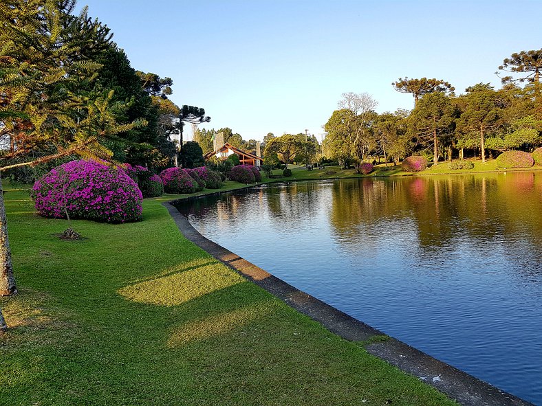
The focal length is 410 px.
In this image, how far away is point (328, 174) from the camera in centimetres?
6594

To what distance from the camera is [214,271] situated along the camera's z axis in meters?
9.28

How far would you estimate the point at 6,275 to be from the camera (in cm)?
612

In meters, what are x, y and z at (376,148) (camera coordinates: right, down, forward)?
(18.32, -9.43, 71.62)

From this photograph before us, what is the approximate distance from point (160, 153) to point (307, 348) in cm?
3804

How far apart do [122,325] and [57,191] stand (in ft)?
41.1

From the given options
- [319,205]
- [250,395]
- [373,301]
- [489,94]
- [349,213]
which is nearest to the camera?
[250,395]

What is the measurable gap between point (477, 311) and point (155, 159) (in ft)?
104

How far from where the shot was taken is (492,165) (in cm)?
5572

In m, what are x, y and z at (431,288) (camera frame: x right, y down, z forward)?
(3.55, 1.89, 9.12)

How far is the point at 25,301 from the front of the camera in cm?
602

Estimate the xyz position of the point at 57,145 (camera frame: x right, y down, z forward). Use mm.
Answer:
(-3129, -846, 6047)

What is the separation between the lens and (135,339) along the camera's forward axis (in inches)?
214

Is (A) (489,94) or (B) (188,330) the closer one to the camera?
(B) (188,330)

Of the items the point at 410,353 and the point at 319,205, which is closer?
the point at 410,353

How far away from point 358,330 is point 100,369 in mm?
3464

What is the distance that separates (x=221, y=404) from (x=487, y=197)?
2487 centimetres

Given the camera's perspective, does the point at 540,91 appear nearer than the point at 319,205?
No

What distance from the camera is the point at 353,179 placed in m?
56.5

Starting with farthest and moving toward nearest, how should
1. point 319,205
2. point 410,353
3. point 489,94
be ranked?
point 489,94, point 319,205, point 410,353

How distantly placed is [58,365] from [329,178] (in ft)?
195

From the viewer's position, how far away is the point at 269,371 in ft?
15.0

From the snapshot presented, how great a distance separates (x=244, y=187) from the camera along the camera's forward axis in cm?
5041
